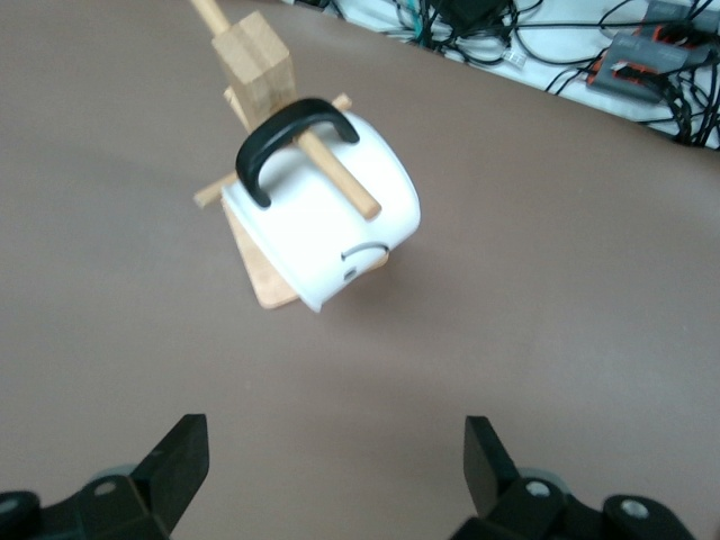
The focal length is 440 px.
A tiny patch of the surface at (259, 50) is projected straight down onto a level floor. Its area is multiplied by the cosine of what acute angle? About 7°
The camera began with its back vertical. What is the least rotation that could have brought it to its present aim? About 82°
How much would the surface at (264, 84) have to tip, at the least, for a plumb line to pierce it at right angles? About 89°
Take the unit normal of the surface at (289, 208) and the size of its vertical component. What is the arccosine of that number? About 3°
